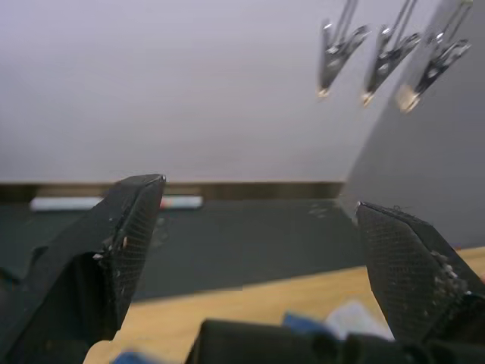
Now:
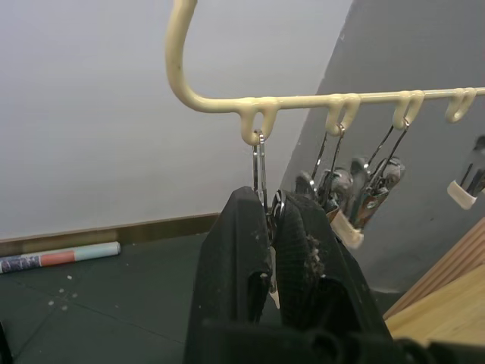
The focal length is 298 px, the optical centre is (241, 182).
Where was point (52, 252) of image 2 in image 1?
hidden
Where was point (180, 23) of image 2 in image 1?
out of view
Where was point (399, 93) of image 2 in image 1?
out of view
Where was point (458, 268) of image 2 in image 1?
out of view
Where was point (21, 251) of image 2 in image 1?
hidden
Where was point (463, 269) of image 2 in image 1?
out of view
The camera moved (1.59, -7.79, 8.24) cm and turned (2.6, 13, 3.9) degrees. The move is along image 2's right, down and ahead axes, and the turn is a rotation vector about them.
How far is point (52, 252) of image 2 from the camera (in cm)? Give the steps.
In image 1: hidden, so can't triangulate
Depth ≈ 90.5 cm
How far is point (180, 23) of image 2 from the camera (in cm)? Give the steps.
In image 1: out of view, so can't triangulate
Depth ≈ 9.0 cm
